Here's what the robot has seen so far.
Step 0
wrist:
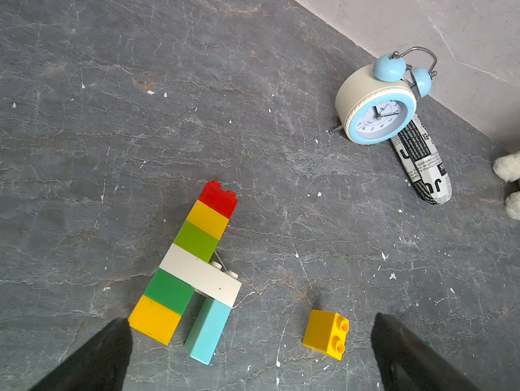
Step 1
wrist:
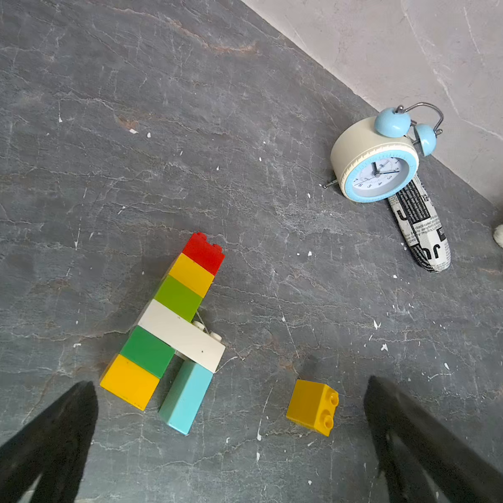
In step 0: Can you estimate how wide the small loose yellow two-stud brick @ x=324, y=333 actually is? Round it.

Around 4 cm across.

